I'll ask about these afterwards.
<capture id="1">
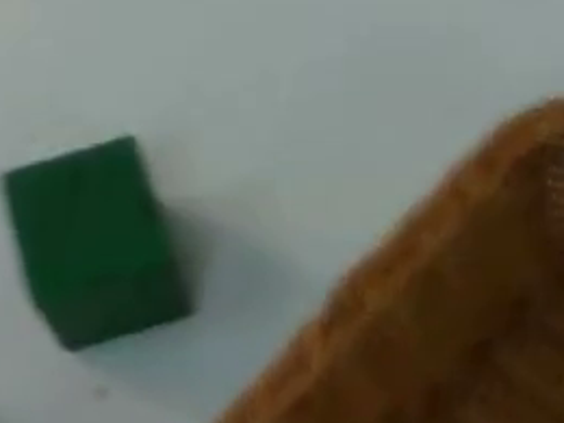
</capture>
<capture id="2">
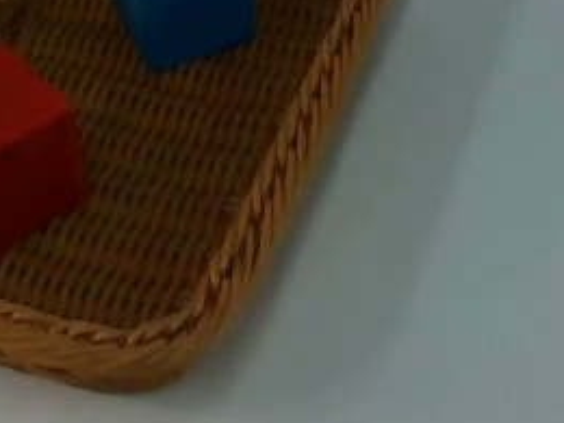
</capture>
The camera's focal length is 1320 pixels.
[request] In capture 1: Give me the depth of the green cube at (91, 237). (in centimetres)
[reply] ~42.7 cm
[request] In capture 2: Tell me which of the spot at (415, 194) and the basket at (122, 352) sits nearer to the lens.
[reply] the basket at (122, 352)
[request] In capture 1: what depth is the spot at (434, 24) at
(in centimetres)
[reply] ~51.6 cm
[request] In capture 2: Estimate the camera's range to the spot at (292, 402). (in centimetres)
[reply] ~46.2 cm
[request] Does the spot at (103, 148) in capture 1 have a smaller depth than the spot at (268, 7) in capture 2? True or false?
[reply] true
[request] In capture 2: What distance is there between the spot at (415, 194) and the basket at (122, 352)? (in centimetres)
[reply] ~16.6 cm
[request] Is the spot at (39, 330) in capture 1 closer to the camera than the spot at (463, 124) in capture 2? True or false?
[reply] true
